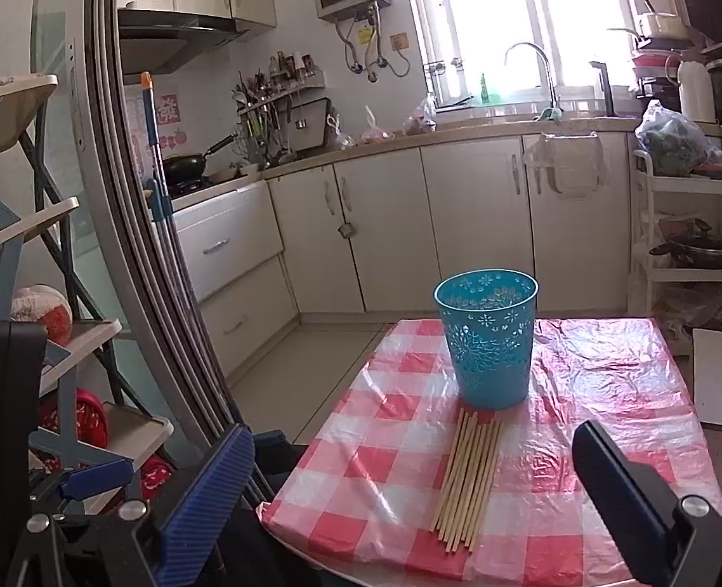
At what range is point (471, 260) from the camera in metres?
1.447

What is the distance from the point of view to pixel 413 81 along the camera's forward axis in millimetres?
1734

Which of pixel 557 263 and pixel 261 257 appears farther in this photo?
pixel 261 257

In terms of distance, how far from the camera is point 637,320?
56.9 cm

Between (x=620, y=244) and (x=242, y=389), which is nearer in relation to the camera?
(x=620, y=244)

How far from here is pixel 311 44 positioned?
6.015ft

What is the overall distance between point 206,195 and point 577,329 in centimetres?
131.8

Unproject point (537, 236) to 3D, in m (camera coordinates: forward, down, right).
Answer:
(1.288, -0.213, 0.623)

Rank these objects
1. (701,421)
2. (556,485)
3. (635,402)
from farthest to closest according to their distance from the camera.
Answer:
(701,421) → (635,402) → (556,485)

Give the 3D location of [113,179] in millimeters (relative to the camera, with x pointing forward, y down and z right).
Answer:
(476, -170, -371)

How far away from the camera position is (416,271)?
62.02 inches

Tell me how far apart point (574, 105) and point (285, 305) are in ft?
5.552

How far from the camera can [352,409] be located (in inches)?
21.98

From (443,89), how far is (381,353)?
160.9 cm

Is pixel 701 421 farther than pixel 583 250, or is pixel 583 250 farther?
pixel 583 250

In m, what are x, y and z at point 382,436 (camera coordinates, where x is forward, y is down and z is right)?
(0.491, 0.189, 0.026)

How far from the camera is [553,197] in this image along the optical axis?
1201 millimetres

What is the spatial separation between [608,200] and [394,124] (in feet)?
3.702

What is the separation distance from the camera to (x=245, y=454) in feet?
0.344

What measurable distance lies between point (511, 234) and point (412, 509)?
3.851 feet

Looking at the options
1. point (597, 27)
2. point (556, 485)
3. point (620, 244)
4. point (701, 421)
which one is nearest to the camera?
point (556, 485)

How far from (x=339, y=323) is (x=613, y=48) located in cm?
192.4

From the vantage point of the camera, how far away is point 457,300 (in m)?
0.527
